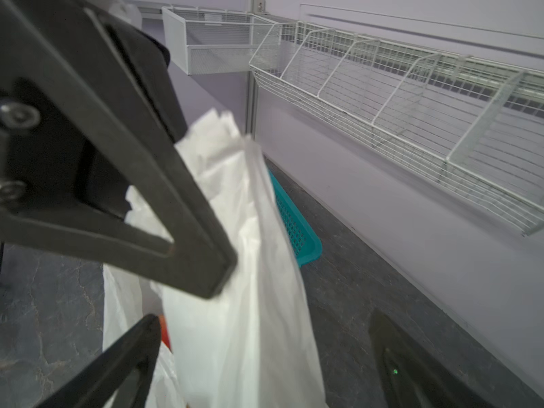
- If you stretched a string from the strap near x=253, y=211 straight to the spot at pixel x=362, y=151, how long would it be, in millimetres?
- 571 millimetres
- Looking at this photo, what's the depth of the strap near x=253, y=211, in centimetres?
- 6.0 centimetres
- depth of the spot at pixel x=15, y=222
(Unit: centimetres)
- 6.1 centimetres
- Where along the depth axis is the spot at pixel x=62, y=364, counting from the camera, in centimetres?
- 34.4 centimetres
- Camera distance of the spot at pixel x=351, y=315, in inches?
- 18.1 inches
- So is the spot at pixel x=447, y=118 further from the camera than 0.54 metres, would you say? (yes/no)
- No
